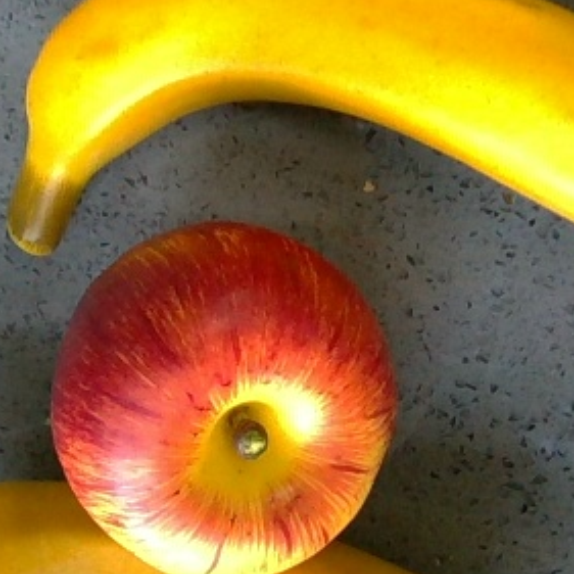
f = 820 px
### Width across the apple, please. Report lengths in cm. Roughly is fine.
about 7 centimeters

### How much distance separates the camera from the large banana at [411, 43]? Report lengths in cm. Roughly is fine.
about 17 centimeters

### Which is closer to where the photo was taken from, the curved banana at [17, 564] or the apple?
the apple

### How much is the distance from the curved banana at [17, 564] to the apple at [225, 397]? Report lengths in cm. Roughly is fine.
about 9 centimeters

